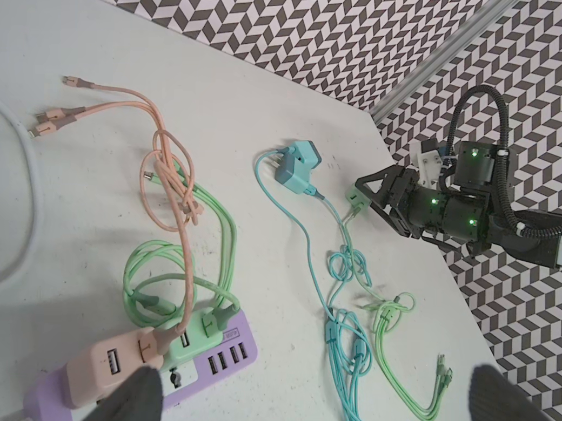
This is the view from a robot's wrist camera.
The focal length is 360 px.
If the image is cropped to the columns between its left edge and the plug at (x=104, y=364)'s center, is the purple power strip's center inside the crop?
no
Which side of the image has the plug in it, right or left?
left
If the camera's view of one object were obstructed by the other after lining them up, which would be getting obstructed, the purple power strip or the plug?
the purple power strip
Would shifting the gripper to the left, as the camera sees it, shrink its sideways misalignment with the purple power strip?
yes
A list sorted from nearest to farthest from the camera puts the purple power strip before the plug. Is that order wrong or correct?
wrong
